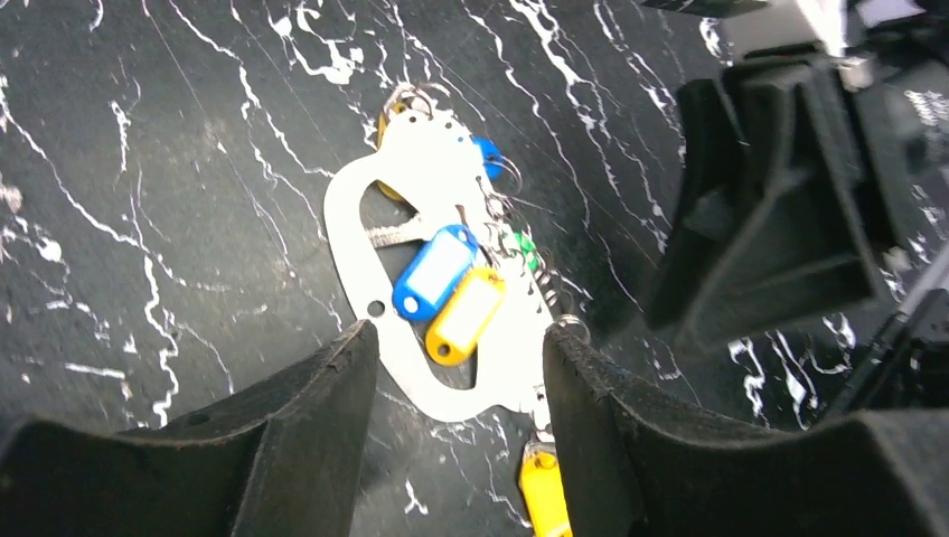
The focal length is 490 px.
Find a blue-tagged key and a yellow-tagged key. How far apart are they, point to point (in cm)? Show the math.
Blue-tagged key: pixel (426, 284), depth ~ 20.9 cm
Yellow-tagged key: pixel (456, 329), depth ~ 21.4 cm
Difference in the image plane ~ 2.3 cm
Depth difference = 21.4 - 20.9 = 0.5 cm
Distance = sqrt(difference in the image plane**2 + depth difference**2) = sqrt(2.3**2 + 0.5**2) = 2.4 cm
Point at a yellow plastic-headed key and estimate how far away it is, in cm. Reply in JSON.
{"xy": [542, 487], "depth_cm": 22.0}
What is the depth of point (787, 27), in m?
0.183
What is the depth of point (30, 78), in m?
0.173
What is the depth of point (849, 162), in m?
0.171
